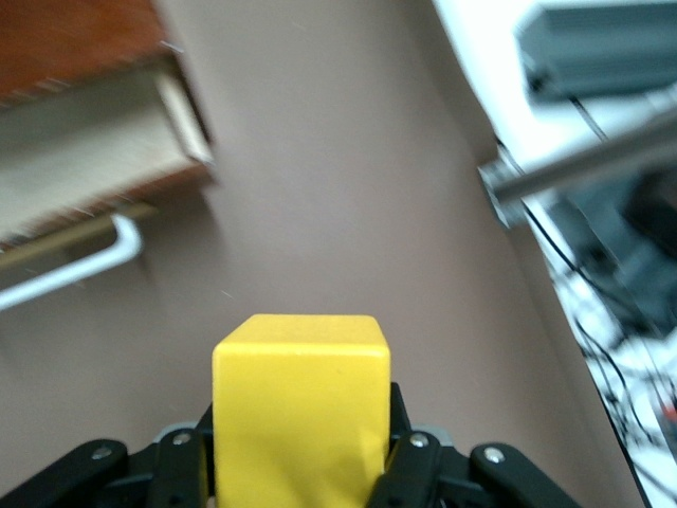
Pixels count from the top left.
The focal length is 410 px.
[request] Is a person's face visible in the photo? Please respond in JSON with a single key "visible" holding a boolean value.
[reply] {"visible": false}
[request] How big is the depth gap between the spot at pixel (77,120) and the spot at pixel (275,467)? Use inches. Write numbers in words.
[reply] nine inches
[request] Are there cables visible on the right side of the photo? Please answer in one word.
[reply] Yes
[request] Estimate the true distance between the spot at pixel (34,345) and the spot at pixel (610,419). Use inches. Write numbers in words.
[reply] twenty-seven inches
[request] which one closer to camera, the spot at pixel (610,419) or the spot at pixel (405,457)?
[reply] the spot at pixel (405,457)
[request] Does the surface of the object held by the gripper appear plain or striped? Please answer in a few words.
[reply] Plain, without stripes
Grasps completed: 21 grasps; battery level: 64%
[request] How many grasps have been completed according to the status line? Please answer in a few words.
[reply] 21 grasps
